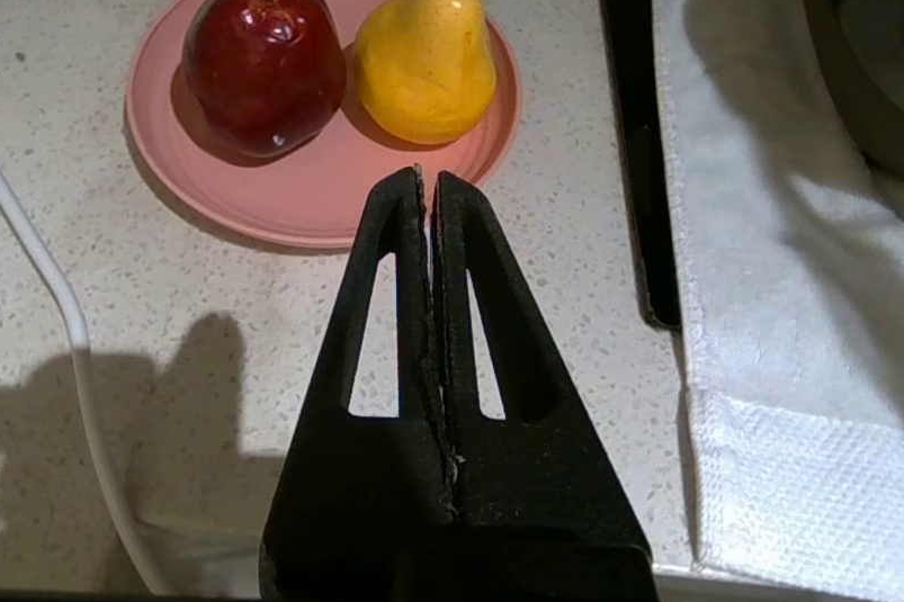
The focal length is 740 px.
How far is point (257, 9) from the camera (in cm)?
30.8
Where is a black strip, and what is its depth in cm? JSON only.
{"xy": [621, 39], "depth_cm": 43.7}
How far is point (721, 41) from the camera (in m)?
0.424
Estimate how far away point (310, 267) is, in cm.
34.6
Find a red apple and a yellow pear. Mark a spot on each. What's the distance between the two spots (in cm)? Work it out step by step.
Red apple: pixel (265, 56), depth: about 31.1 cm
Yellow pear: pixel (426, 56), depth: about 33.1 cm
Difference across the image: about 7.0 cm
Depth difference = 33.1 - 31.1 = 2.0 cm
Straight-line distance = sqrt(difference across the image^2 + depth difference^2) = sqrt(7.0^2 + 2.0^2) = 7.3 cm
